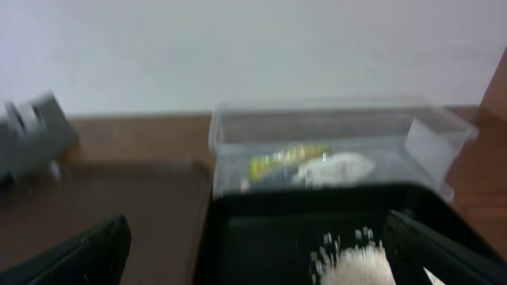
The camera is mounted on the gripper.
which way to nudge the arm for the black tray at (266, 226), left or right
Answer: Right
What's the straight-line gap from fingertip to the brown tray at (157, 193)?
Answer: 31.2 centimetres
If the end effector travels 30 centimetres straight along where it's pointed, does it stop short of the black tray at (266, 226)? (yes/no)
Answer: No
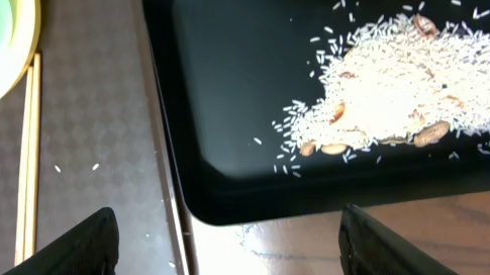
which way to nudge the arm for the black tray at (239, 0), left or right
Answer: Right
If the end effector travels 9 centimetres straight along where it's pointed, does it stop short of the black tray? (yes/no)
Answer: Yes
